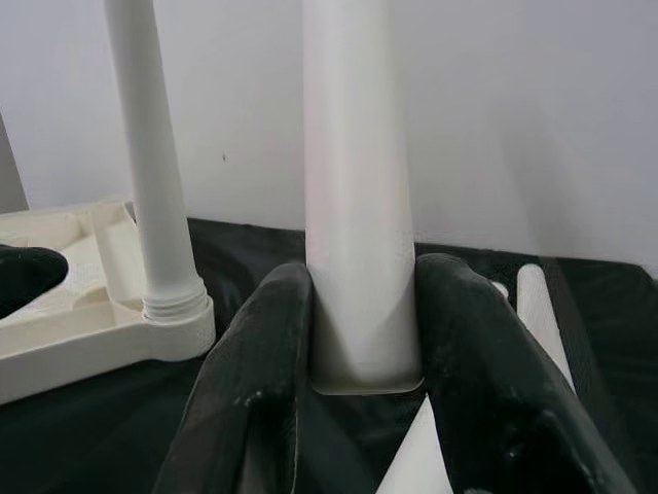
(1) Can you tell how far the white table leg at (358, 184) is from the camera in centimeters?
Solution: About 9.1 cm.
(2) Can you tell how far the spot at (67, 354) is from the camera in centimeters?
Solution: About 29.4 cm.
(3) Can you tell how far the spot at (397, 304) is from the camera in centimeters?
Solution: About 8.3 cm.
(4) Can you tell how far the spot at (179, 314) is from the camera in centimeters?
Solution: About 31.8 cm.
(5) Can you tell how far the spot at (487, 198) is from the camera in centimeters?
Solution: About 48.3 cm.
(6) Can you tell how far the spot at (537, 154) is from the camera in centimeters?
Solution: About 44.8 cm.
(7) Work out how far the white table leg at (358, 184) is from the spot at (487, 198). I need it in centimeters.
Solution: I get 43.3 cm.
